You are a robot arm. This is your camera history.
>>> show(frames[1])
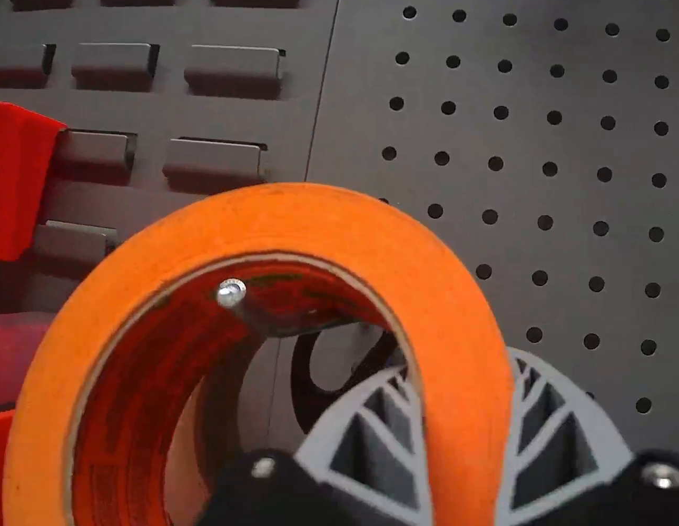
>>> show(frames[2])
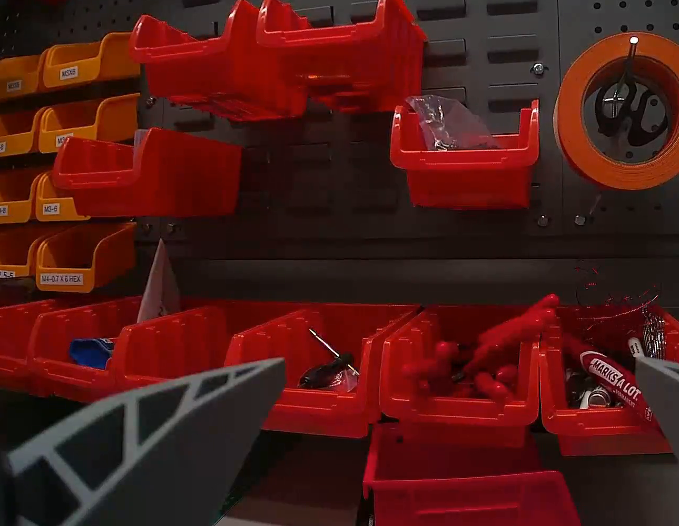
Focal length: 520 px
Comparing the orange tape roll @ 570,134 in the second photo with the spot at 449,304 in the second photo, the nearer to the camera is the orange tape roll @ 570,134 in the second photo.
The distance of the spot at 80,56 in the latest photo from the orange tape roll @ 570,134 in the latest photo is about 56.8 cm.
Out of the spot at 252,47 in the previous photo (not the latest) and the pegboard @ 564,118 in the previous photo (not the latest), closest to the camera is the pegboard @ 564,118 in the previous photo (not the latest).
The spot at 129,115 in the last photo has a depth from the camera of 61.7 cm.
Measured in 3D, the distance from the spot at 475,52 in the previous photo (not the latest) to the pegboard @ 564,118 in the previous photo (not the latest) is 5.4 cm.
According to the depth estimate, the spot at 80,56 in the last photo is 61.6 cm from the camera.
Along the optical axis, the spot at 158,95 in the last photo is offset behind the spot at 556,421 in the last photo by 16.8 cm.
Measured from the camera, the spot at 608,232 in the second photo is 44.6 cm away.
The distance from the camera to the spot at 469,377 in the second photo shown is 36.9 cm.
